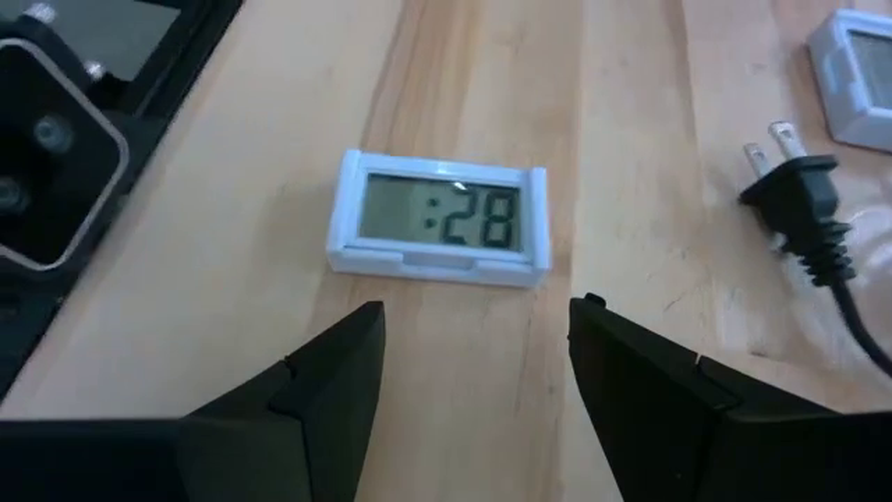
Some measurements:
Query: From the camera's viewpoint, should the plug located at [795, 188] be moved right or left to close the sideways gap to the white clock located at [439, 218]?
Result: left
Query: Suppose the plug located at [795, 188] stays put and the white clock located at [439, 218] gets nudged toward it. Seen from the camera, does the white clock located at [439, 218] slide left or right?
Result: right
